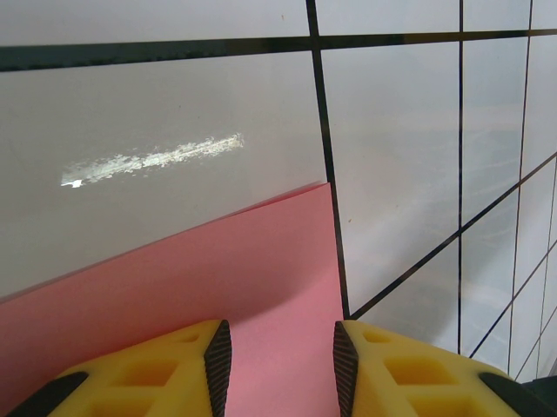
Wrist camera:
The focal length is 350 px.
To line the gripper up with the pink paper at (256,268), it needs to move 0.3 inches to the left.
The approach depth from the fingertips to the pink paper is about 0.5 inches.
